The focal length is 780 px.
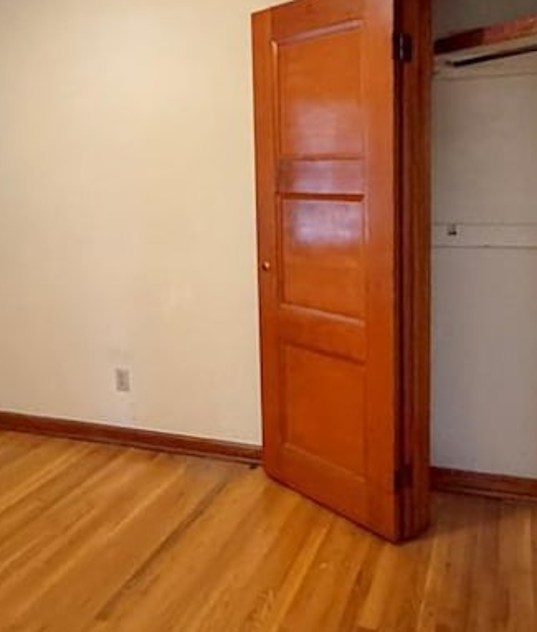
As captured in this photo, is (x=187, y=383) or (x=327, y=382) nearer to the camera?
(x=327, y=382)

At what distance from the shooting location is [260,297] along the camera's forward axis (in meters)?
3.24

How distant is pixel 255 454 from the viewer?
357 centimetres

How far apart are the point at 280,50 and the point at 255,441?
1.70m

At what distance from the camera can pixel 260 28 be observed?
301 cm

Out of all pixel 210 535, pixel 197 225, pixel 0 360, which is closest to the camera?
pixel 210 535

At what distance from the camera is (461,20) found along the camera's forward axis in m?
2.92

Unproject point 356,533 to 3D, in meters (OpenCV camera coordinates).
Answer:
(0.32, 0.80, 2.82)

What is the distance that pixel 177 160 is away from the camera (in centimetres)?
350

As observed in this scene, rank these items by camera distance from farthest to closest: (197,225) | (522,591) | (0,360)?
1. (0,360)
2. (197,225)
3. (522,591)

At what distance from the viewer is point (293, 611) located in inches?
92.5

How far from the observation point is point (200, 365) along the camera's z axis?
3.64 meters

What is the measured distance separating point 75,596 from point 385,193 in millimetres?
1638

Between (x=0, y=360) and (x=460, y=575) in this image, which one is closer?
(x=460, y=575)

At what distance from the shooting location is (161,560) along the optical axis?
8.86ft

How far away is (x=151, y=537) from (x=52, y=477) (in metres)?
0.81

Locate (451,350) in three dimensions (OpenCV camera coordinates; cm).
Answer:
(75, 14, 312)

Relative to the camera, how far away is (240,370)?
3545 millimetres

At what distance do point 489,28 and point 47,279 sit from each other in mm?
2434

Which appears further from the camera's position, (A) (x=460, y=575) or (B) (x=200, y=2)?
(B) (x=200, y=2)

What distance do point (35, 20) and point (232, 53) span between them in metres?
1.04

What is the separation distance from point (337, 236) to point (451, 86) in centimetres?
77

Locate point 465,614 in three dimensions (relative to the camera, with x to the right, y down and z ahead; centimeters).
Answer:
(59, 90, 228)
